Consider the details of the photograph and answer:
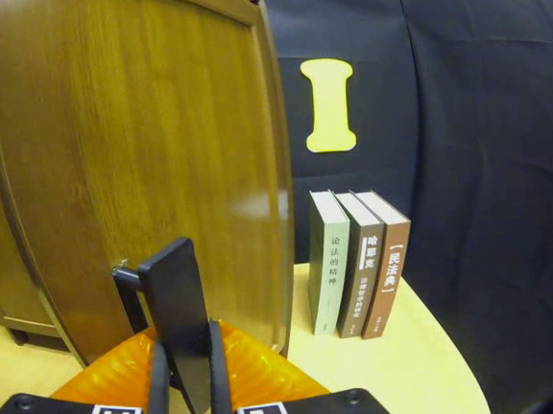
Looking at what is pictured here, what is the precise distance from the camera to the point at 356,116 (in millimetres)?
930

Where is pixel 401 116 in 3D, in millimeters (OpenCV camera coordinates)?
(449, -330, 961)

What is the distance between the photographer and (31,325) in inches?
15.91

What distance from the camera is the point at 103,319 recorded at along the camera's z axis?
125 millimetres

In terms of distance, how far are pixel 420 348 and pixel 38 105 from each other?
2.177ft

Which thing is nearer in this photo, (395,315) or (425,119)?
(395,315)

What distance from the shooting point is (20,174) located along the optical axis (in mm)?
83

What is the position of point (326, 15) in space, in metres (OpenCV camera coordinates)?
(0.208, -0.653, 0.785)

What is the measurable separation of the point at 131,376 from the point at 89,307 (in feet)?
0.180

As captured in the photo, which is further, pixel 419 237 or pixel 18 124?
pixel 419 237

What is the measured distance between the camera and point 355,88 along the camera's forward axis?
0.893 meters

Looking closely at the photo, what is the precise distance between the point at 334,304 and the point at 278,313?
178mm

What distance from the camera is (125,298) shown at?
13.5cm

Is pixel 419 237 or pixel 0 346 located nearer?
pixel 0 346

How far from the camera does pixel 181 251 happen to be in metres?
0.119

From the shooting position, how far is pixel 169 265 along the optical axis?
11.1 centimetres
